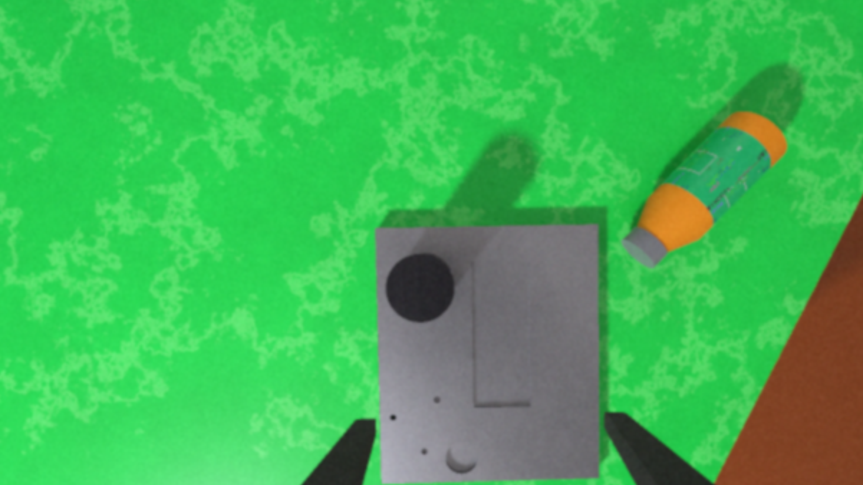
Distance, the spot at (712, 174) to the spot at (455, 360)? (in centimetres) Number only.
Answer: 22
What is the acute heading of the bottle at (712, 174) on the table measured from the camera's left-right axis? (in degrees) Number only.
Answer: 45
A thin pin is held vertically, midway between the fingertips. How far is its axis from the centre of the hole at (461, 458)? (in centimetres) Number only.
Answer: 10
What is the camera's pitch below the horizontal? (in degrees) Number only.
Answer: 88
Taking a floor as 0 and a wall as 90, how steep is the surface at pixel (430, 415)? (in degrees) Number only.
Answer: 0
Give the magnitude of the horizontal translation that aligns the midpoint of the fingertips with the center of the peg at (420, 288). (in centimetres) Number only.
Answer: 4
